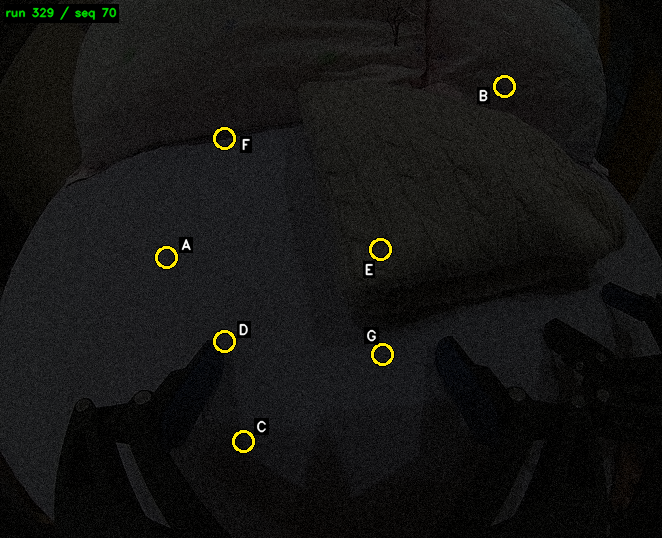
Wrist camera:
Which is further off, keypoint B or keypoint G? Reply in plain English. Measured from the camera, the farther of keypoint B and keypoint G is keypoint B.
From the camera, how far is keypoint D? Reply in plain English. From where the picture was taken, keypoint D is about 112mm away.
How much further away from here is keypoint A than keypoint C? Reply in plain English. The depth of keypoint A minus the depth of keypoint C comes out to 55mm.
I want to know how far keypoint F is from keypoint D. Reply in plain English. The vector from keypoint F to keypoint D has a length of 216mm.
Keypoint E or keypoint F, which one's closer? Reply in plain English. Between keypoint E and keypoint F, the nearer to the camera turns out to be keypoint E.
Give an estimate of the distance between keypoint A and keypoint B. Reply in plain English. In the real scene, keypoint A and keypoint B are separated by 412mm, point to point.
